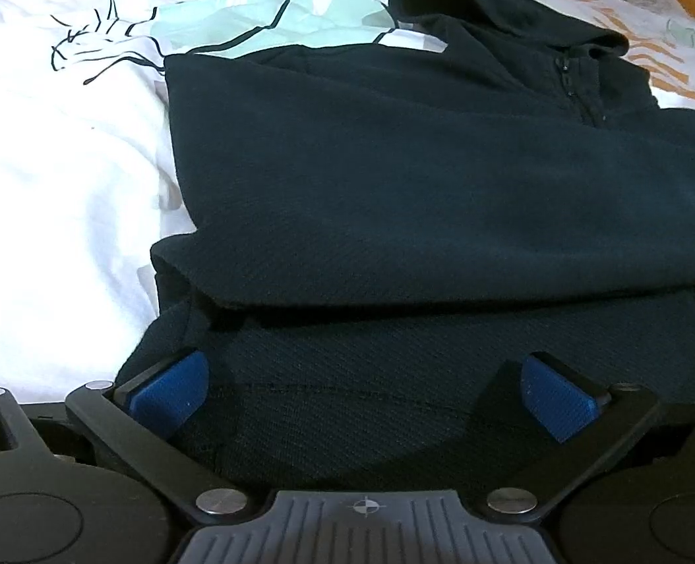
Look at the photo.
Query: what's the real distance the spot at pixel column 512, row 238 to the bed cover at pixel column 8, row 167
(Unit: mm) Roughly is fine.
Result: Best guess: 219 millimetres.
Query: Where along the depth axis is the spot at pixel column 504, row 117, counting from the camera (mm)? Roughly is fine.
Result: Close to 212 millimetres.
